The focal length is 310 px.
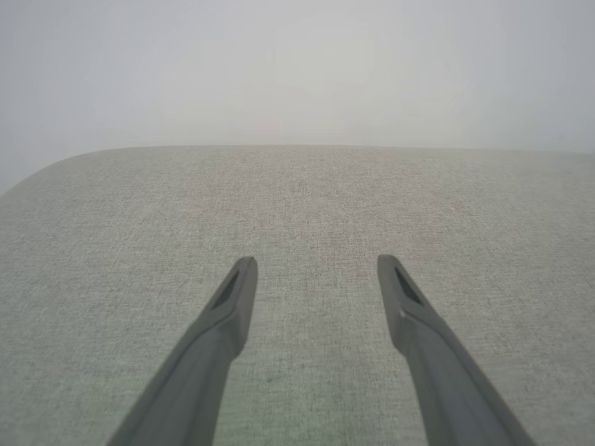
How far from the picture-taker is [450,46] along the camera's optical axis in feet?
1.582

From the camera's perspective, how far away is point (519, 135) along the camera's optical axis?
1.893 ft

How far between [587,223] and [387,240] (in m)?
0.175

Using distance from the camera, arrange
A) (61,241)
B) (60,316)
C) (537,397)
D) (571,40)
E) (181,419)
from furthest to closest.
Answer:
1. (571,40)
2. (61,241)
3. (60,316)
4. (537,397)
5. (181,419)

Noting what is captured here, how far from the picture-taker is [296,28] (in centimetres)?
47.5

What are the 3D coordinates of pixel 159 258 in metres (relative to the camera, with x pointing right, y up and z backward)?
(-0.097, -0.025, -0.223)

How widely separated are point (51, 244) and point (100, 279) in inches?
2.83

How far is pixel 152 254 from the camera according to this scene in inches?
8.93

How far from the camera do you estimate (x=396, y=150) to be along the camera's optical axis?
0.365 meters

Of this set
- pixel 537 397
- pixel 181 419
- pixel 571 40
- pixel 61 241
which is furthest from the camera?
pixel 571 40

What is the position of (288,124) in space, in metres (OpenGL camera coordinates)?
(-0.017, 0.187, -0.571)

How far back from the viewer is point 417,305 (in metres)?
0.078

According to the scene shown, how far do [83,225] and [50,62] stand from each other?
0.444 metres

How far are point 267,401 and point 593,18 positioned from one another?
742 mm

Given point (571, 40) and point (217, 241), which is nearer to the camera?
point (217, 241)

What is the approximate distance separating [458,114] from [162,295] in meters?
0.589

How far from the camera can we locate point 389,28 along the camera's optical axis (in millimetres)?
469

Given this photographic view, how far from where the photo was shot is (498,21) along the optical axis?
1.499ft

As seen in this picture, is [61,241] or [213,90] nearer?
[61,241]

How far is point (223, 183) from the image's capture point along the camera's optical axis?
304 millimetres

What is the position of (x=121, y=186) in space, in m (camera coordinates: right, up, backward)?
(-0.176, 0.037, -0.315)

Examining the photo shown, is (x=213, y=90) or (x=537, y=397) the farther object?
(x=213, y=90)

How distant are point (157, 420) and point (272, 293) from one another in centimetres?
13.5
